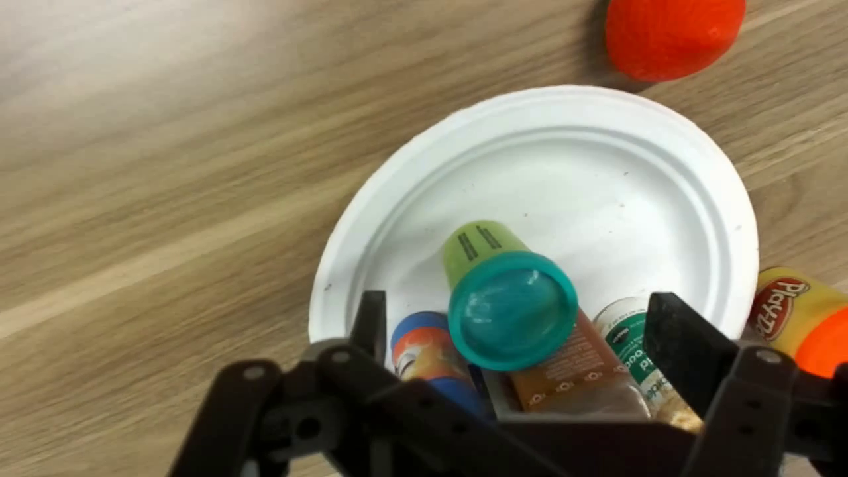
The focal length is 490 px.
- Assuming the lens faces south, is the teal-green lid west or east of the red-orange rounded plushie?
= east
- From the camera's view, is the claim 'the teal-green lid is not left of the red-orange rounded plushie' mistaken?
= yes
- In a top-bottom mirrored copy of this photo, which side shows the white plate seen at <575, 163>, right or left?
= right
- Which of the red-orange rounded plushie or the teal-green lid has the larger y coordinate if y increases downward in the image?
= the teal-green lid
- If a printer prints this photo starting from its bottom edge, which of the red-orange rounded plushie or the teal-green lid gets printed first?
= the teal-green lid
